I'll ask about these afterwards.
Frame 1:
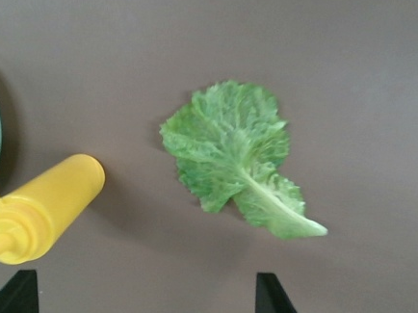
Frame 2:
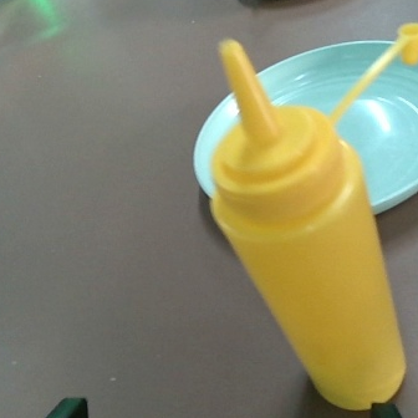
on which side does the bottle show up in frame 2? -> Right
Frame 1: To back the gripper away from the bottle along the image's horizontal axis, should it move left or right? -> Right
